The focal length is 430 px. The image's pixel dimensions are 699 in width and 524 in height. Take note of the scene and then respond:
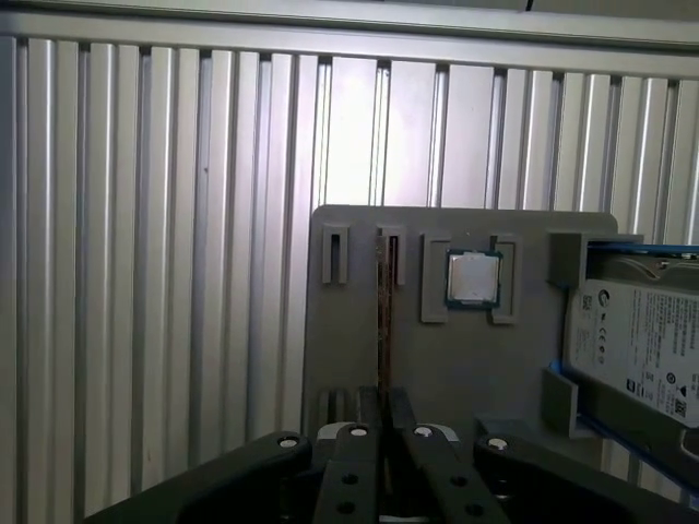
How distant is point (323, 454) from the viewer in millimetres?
111

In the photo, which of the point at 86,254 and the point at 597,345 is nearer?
the point at 597,345

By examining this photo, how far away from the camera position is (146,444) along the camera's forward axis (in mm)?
300

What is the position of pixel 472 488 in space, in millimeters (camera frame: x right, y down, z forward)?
(24, 44, 86)

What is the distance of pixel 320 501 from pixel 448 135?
25.7 cm

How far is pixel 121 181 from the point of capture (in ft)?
0.946

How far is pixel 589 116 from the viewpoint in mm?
291

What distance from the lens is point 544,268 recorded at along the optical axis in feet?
0.949

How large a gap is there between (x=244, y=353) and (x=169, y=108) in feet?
0.564

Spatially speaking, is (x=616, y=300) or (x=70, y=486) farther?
(x=70, y=486)

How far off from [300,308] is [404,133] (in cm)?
13.7

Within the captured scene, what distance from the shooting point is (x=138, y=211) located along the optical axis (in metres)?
0.290

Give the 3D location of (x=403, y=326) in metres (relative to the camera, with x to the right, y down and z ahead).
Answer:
(0.036, 0.040, 0.290)

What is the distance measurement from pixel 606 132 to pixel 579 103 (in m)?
0.029

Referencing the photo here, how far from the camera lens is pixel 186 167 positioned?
28.8 cm

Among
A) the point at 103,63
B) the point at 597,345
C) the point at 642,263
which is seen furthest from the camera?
the point at 103,63

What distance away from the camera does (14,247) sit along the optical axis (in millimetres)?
290

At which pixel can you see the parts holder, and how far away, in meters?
(351, 337), 0.290 meters

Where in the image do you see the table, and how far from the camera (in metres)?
(163, 273), 0.293 metres

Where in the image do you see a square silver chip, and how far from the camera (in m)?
[473, 277], 0.277 m
